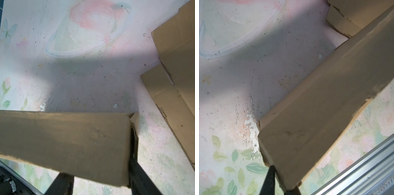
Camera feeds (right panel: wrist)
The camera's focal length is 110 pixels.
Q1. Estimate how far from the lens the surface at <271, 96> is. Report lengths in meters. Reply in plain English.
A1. In this image, the depth of the surface at <271, 96> is roughly 0.270 meters.

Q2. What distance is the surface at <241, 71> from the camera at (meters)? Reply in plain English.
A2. From the lens, the surface at <241, 71> is about 0.249 meters away.

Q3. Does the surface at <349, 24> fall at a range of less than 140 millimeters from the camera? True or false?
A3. false

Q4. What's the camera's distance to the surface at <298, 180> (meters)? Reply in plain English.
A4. In this image, the depth of the surface at <298, 180> is roughly 0.073 meters.

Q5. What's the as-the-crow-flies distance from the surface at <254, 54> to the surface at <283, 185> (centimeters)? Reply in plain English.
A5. The real-world distance between the surface at <254, 54> and the surface at <283, 185> is approximately 26.4 centimeters.

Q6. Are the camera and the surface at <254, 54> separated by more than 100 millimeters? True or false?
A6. true

